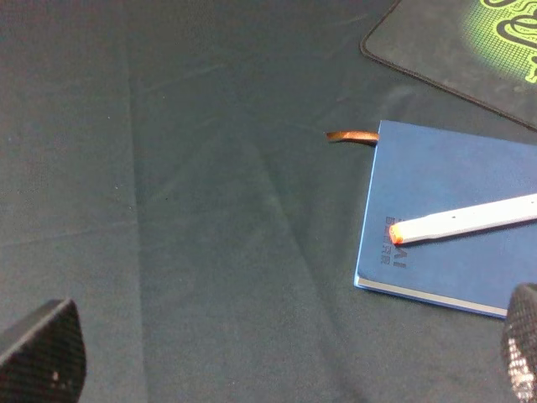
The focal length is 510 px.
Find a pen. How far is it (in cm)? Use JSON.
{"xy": [465, 220], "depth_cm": 37.1}
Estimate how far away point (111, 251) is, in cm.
38.4
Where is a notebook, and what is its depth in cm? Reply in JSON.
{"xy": [453, 260], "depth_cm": 36.7}
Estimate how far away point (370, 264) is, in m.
0.364
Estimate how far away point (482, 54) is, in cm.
49.8
